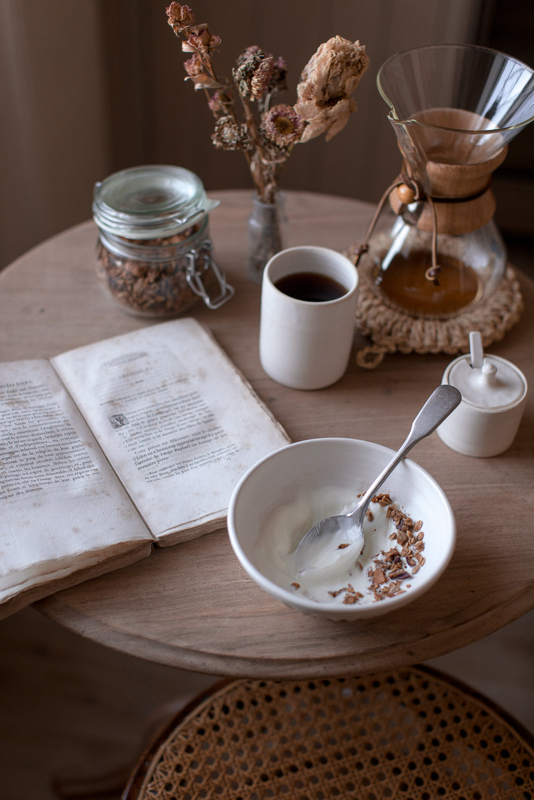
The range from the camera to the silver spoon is 62 centimeters.
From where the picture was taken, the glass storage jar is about 75 centimeters away.
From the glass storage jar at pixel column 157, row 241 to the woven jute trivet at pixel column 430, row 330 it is 24 centimeters.
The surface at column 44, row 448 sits 67 centimeters from the camera.
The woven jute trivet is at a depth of 77 centimeters.
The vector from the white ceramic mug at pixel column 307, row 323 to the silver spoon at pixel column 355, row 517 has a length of 16 centimeters.
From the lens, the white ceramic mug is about 69 centimeters away.
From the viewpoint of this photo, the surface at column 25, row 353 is 76 centimeters away.
